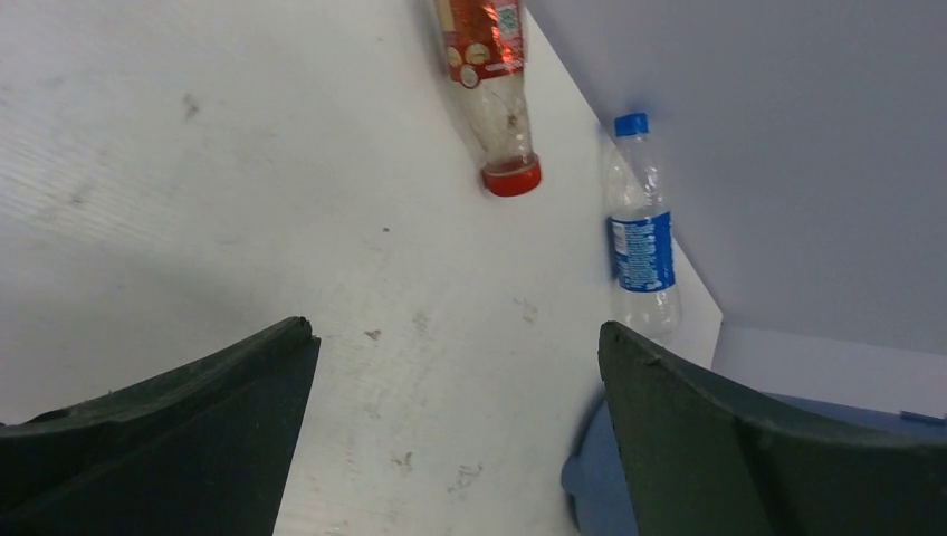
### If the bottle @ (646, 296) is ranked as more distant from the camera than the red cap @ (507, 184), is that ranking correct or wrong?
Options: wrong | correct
correct

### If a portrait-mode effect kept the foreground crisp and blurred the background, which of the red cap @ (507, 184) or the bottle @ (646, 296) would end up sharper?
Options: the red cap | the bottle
the red cap

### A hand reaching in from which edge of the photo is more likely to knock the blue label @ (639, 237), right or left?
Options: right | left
right

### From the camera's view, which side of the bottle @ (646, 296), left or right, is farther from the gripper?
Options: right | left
right

